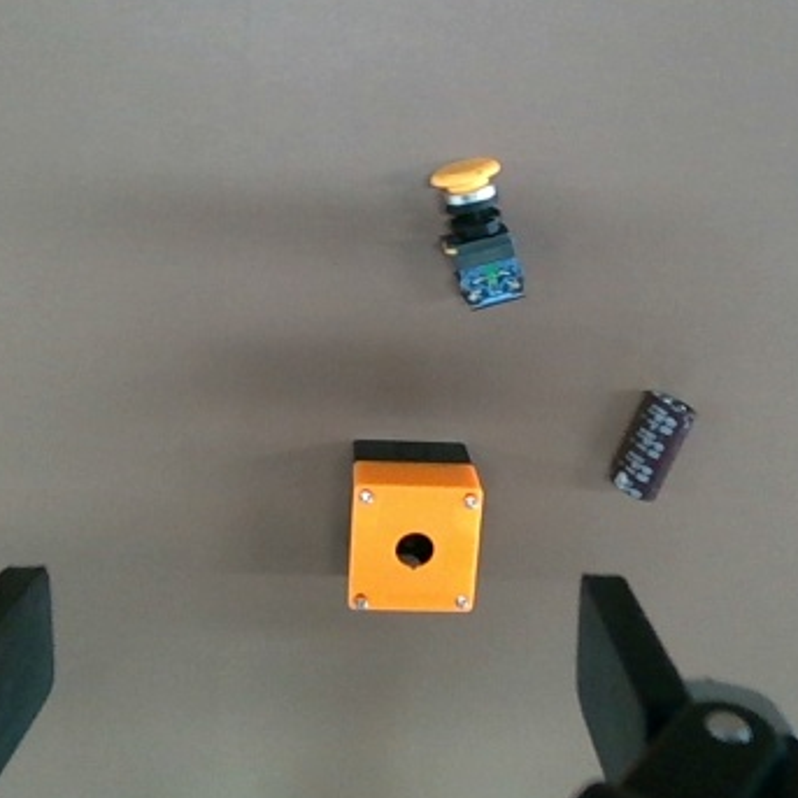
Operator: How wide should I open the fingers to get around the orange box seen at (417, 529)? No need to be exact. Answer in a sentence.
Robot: The breadth of the orange box seen at (417, 529) is about 7 centimetres.
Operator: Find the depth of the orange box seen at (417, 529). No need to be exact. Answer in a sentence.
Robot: The range from the camera to the orange box seen at (417, 529) is 50 centimetres.
